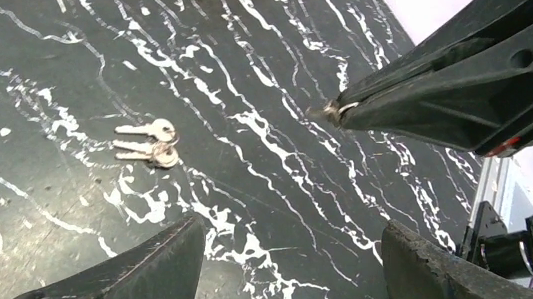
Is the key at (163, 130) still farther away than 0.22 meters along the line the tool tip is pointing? No
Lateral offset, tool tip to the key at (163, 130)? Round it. 10 centimeters to the left
